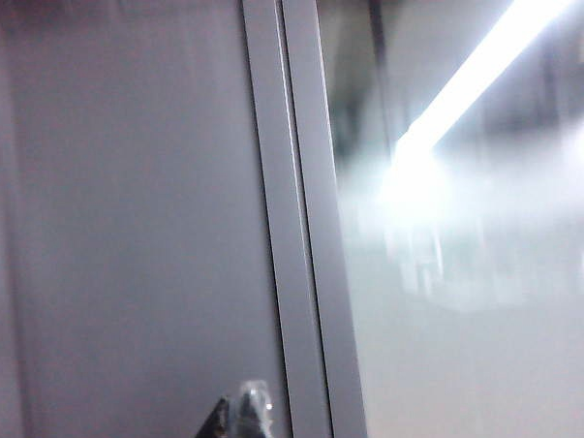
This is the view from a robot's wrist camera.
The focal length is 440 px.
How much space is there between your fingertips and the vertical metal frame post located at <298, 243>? Approximately 8.9 in.
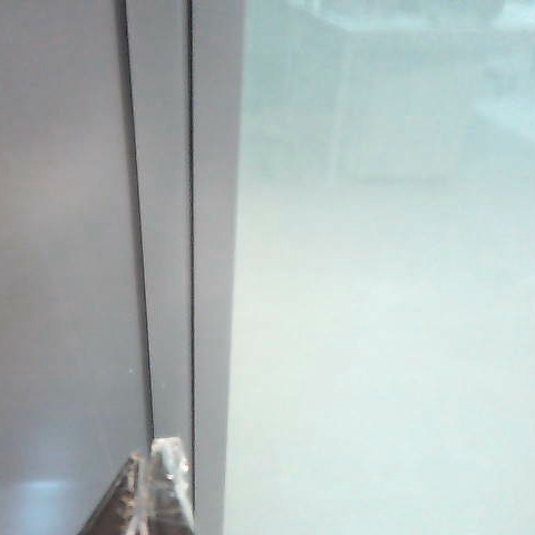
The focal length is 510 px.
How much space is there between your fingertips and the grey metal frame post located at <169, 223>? Approximately 7.6 in.
